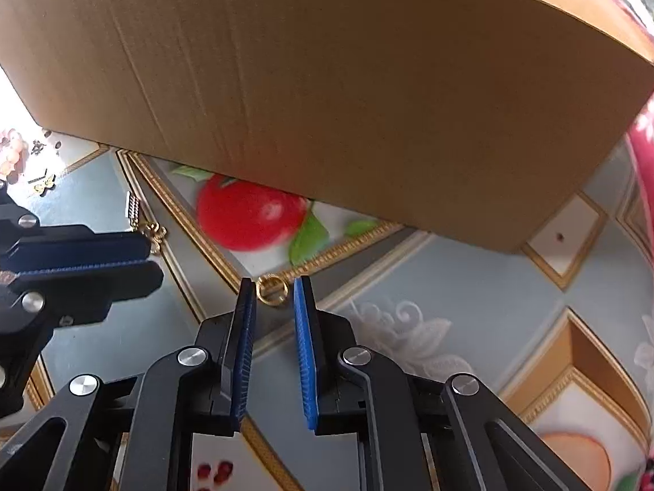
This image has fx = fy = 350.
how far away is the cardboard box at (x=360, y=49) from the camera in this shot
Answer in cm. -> 8.5 cm
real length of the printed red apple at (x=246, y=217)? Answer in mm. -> 47 mm
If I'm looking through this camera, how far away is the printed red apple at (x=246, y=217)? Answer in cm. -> 15.4 cm
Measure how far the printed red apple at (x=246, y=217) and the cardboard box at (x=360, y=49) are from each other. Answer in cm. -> 9.1 cm
